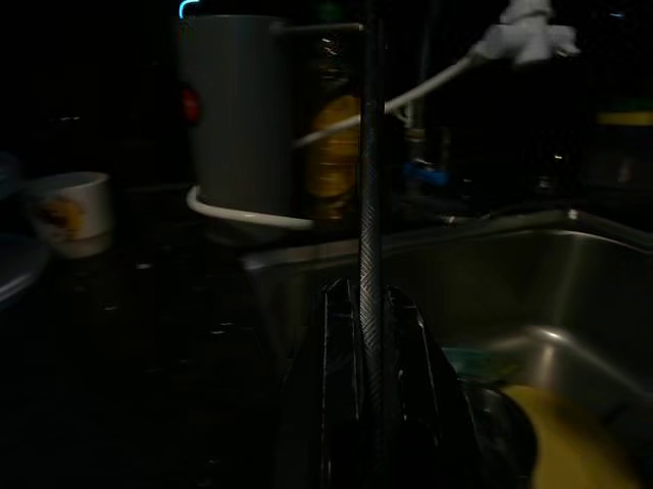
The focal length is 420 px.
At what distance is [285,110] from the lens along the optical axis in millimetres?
448

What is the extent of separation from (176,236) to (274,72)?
8.98 inches

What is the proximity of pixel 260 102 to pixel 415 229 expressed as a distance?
256 millimetres

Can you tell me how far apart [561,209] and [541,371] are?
0.241 meters

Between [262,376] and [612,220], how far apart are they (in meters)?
0.545

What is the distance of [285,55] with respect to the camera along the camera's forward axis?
0.422m

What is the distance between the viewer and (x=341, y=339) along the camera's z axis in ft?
0.259

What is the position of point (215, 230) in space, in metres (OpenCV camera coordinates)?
(-0.131, -0.013, 0.476)

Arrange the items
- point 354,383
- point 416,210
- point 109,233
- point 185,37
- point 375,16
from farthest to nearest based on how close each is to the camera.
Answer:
1. point 416,210
2. point 109,233
3. point 185,37
4. point 375,16
5. point 354,383

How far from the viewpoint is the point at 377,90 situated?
11.2cm

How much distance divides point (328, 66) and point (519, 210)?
0.343 meters

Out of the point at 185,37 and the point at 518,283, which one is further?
the point at 518,283

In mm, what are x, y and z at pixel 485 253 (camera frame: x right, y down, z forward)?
(209, 15, 568)

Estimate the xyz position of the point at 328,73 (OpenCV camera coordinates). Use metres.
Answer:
(-0.004, -0.200, 0.496)

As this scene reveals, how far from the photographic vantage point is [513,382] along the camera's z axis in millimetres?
505

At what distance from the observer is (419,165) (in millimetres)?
547

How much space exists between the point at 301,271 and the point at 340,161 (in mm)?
157

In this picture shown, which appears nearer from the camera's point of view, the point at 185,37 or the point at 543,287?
the point at 185,37

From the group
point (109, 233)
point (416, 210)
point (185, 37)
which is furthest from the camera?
point (416, 210)

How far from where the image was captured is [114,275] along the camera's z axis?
0.413 metres

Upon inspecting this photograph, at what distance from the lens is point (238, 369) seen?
28.1cm

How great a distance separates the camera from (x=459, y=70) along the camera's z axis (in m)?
0.416

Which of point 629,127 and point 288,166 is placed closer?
point 288,166
